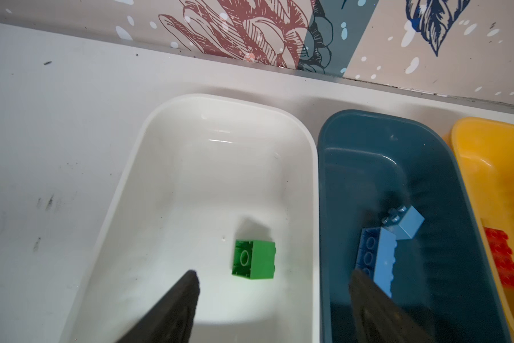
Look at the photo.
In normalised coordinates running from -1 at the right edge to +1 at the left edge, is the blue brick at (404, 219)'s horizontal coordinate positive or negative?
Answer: negative
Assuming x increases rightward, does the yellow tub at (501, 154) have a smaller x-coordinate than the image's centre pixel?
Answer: no
